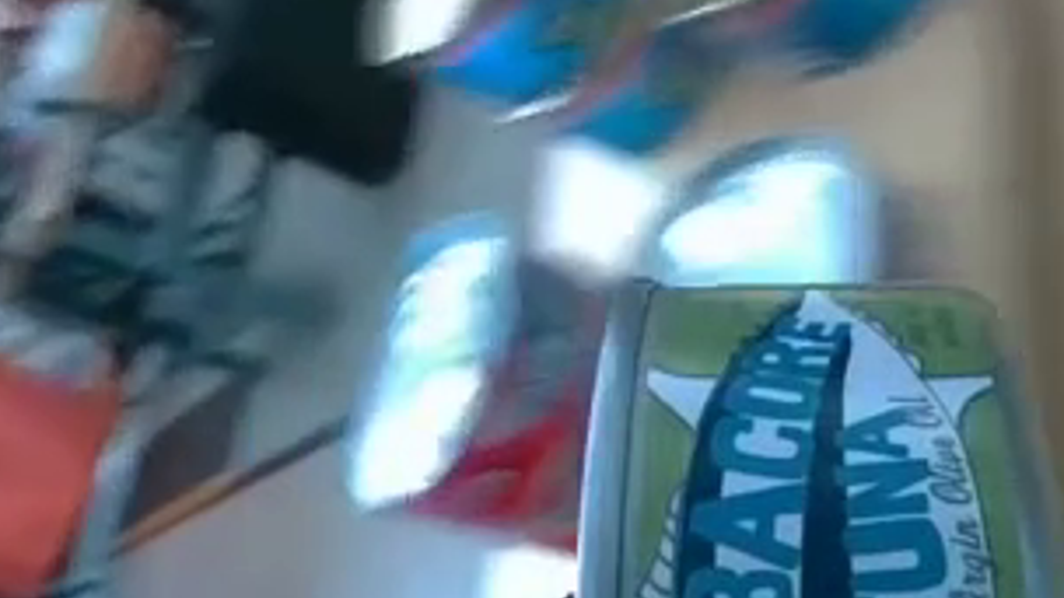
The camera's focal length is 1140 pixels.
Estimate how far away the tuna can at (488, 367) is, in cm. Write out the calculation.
Actual size: about 7.4 cm
Opposite edges: (455, 523), (514, 246)
Size in pixels = sqrt((514 - 455)^2 + (523 - 246)^2) = 283 px
Depth = focal length * actual size / size in pixels = 1140 * 7.4 / 283 = 29.8 cm
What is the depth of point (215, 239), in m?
3.513
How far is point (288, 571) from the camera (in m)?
2.919
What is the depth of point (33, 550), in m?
3.957
